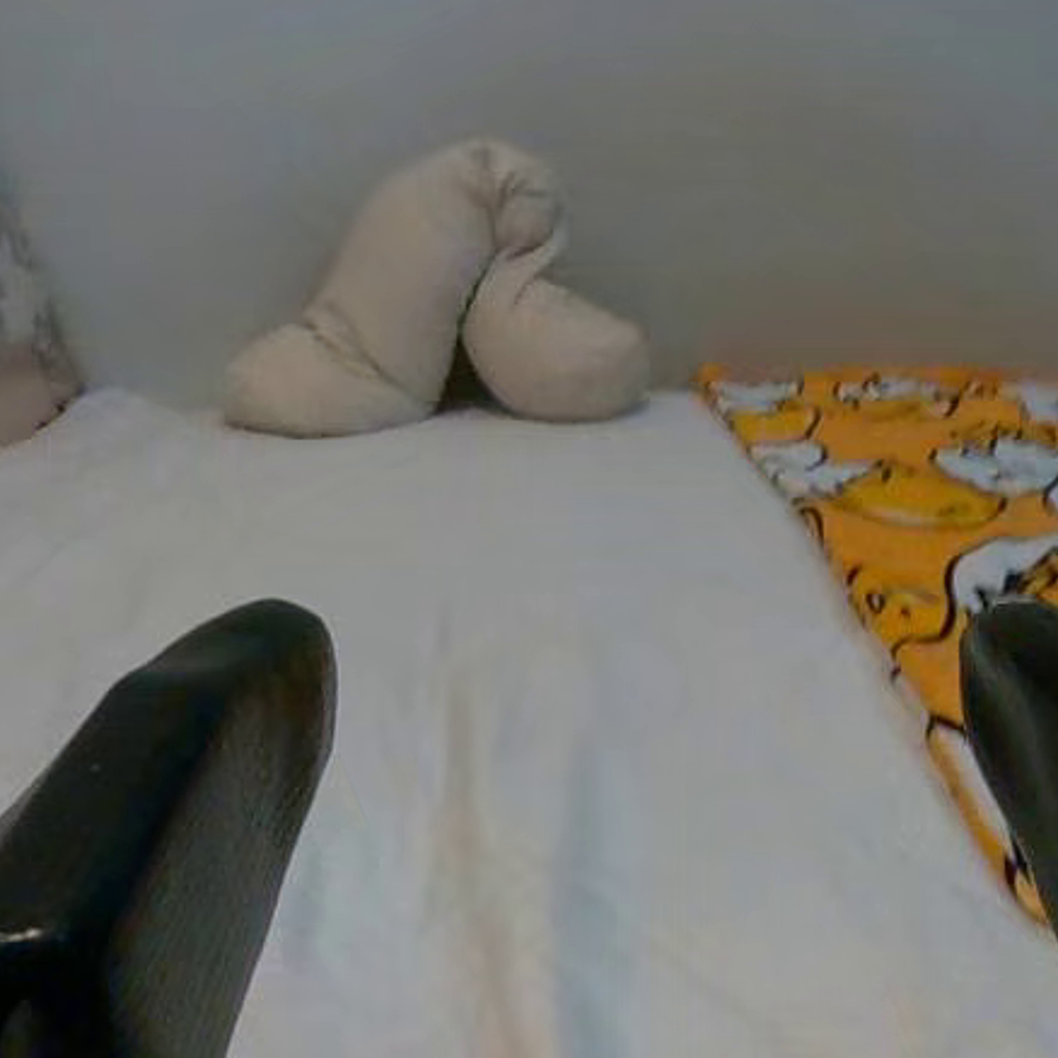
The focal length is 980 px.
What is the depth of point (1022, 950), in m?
0.332
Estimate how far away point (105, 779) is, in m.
0.066
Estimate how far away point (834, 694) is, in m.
0.496
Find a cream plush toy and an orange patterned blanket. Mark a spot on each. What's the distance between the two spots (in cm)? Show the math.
Cream plush toy: at (433, 293), depth ≈ 102.6 cm
Orange patterned blanket: at (1056, 493), depth ≈ 76.2 cm
Gap in the image plane ≈ 56.8 cm
Depth gap = 102.6 − 76.2 = 26.4 cm
Distance = √(gap in the image plane² + depth gap²) = √(56.8² + 26.4²) = 62.6 cm
